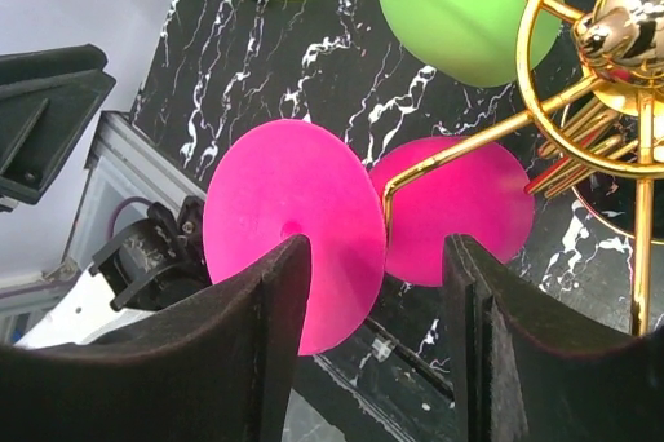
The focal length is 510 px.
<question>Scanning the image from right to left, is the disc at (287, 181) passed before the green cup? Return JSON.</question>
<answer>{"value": "no"}</answer>
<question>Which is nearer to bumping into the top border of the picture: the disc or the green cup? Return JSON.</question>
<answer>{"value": "the green cup"}</answer>
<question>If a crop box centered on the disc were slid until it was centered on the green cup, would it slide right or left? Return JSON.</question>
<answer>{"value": "right"}</answer>
